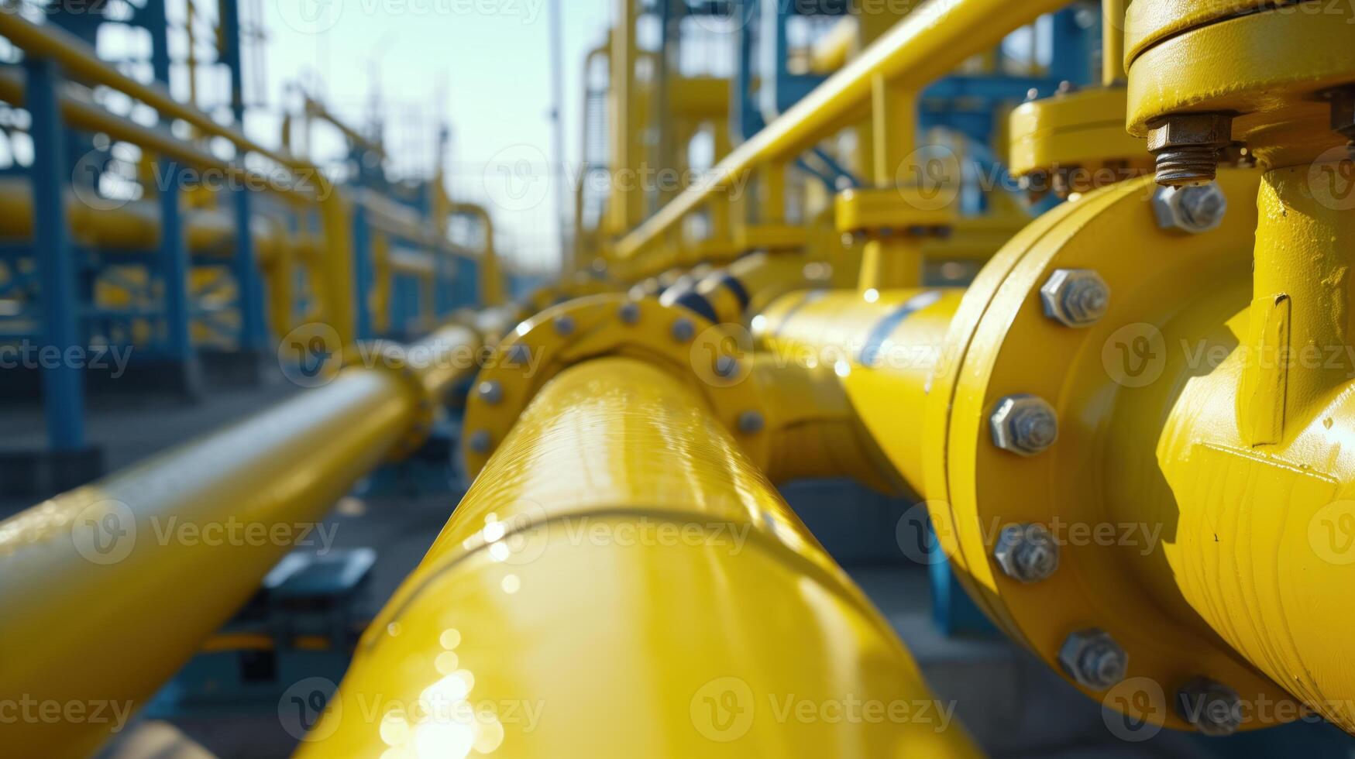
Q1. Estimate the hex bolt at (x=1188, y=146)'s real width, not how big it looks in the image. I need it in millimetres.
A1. 49 millimetres

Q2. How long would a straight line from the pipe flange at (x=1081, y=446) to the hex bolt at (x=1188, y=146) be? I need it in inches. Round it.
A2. 12 inches

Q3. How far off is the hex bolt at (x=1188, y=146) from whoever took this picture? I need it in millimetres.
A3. 727 millimetres

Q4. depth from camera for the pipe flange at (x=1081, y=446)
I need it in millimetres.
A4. 954 millimetres

